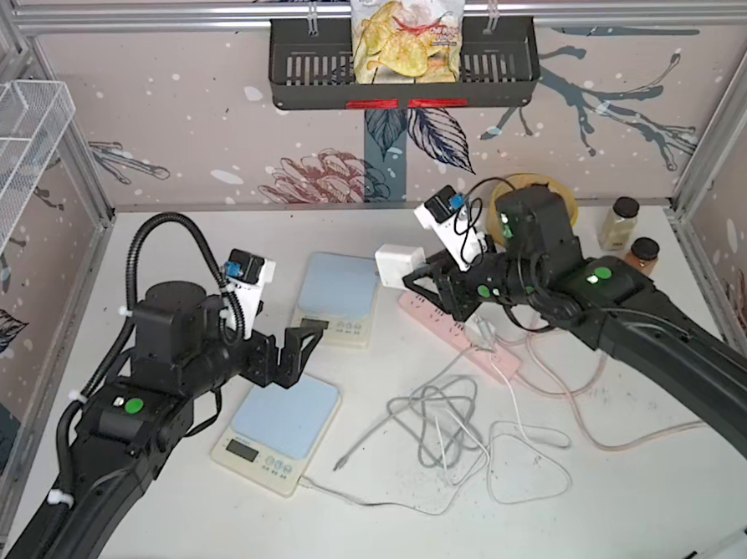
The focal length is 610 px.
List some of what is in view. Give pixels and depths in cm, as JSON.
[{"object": "white USB cable", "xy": [448, 510], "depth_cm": 85.3}]
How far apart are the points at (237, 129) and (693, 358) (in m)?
0.887
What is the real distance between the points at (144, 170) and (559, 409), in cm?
88.9
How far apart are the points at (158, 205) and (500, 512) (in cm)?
88.4
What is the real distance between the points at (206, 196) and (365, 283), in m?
0.413
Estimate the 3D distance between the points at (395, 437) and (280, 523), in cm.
20.6
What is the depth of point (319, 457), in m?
0.900
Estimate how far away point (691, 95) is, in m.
1.119
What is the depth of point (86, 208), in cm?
123.2
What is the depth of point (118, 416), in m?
0.532
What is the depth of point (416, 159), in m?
1.205
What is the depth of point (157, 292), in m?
0.588
